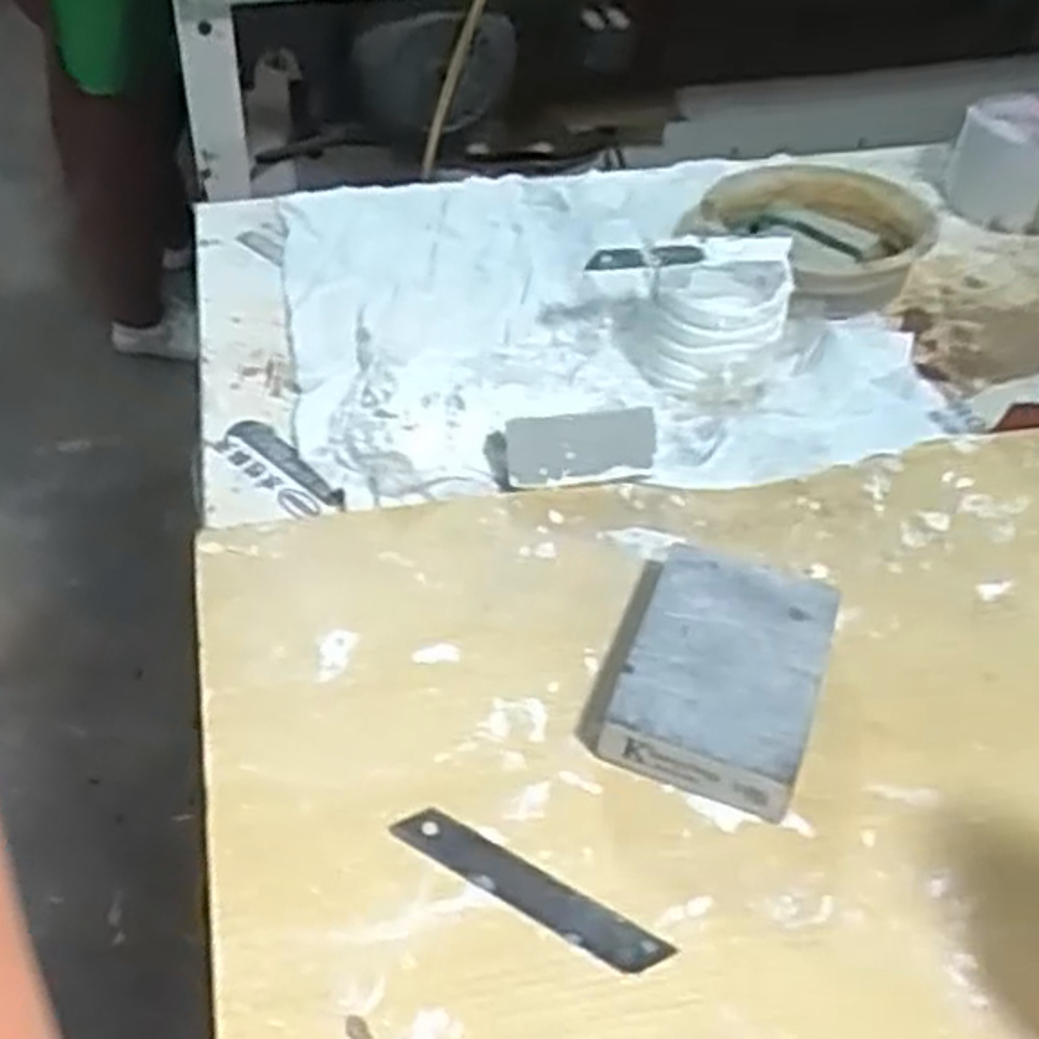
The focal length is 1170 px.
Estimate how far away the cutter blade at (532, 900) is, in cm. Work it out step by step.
Endpoints: (406, 818), (656, 964)
Actual span ≈ 9.9 cm
Span in the image = √((656 - 406)² + (964 - 818)²) = 290 px
Depth = focal length × actual span / span in the image = 1170 × 9.9 / 290 = 39.9 cm
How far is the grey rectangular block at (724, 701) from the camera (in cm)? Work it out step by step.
Endpoints: (752, 562), (685, 792)
Actual span ≈ 9.2 cm
Span in the image = √((752 - 685)² + (792 - 562)²) = 240 px
Depth = focal length × actual span / span in the image = 1170 × 9.2 / 240 = 44.9 cm
